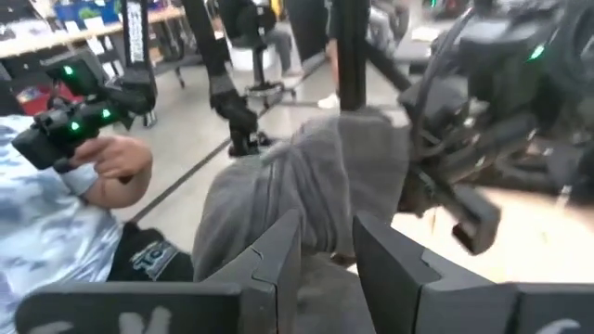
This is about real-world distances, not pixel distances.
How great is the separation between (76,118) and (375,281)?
0.635 m

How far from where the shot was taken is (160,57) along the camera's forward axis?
4.115 metres

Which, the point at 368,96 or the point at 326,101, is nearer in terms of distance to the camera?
the point at 368,96

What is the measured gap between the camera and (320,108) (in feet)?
10.147

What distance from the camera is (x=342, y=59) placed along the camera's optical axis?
1.518ft

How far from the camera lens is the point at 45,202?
2.065 ft

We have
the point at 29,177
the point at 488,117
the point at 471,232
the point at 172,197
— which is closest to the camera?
the point at 471,232

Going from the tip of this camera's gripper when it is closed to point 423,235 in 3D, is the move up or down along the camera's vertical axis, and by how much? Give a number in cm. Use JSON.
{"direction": "down", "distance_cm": 7.6}

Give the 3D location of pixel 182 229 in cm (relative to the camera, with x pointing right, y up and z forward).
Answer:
(-70.8, -37.4, 183.7)

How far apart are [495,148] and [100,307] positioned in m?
0.319

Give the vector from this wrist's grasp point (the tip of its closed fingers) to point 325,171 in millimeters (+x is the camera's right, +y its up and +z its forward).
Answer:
(4, 17, 51)

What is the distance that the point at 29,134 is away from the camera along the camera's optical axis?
1.704 feet

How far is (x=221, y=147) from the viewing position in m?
2.718

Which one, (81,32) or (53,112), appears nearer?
(53,112)

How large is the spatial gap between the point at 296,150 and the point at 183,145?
9.580 feet

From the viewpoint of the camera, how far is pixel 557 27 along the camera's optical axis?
244 millimetres

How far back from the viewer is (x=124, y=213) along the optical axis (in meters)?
2.073

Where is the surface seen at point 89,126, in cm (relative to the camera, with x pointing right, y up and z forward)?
(-39.2, 7.8, 56.0)

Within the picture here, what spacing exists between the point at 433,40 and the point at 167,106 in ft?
11.829

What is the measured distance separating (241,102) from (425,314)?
581mm

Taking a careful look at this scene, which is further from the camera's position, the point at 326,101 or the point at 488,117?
the point at 326,101

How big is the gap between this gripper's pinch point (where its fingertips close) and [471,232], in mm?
177

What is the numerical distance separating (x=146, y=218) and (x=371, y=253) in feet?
7.175

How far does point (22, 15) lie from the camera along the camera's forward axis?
9.810 feet

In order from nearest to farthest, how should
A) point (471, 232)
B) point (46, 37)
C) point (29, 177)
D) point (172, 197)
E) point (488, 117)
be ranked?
point (471, 232) → point (488, 117) → point (29, 177) → point (172, 197) → point (46, 37)

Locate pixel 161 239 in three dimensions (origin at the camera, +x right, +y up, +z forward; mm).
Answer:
(-370, -193, 809)

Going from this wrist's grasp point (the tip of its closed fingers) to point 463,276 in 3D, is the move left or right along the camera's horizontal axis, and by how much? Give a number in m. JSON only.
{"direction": "right", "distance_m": 0.023}
